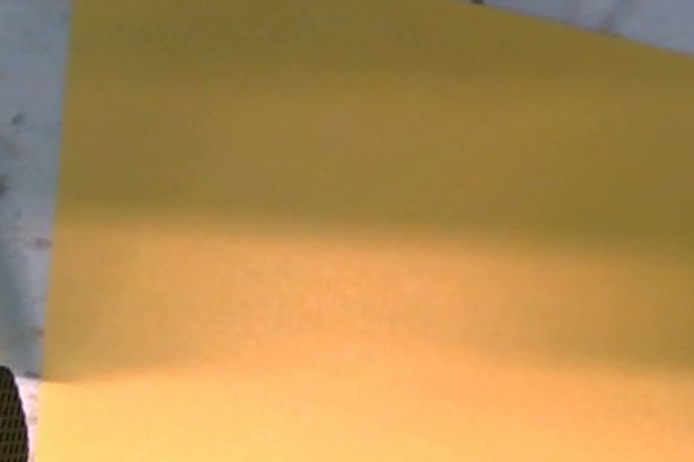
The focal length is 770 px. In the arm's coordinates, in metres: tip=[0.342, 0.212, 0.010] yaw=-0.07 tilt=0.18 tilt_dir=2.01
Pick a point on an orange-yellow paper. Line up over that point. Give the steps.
Orange-yellow paper: pixel (435, 282)
Going straight down, the gripper lands at: (392, 387)
Offset right in the picture ≈ 0.005 m
Offset up in the picture ≈ 0.015 m
Picture right, in the arm's axes = (cos(yaw), sin(yaw)) = (cos(-0.07), sin(-0.07)) = (0.998, -0.070)
Picture up, in the arm's axes = (-sin(yaw), cos(yaw)) = (0.070, 0.998)
Move = offset right * picture right + offset up * picture up = 0.005 * (0.998, -0.070) + 0.015 * (0.070, 0.998) = (0.006, 0.015) m
Goal = tip + move = (0.342, 0.212) + (0.006, 0.015) = (0.348, 0.227) m
Distance to move = sqrt(0.006^2 + 0.015^2) = 0.016 m
Already lined up (within 0.02 m)? 0.016 < 0.02, so yes
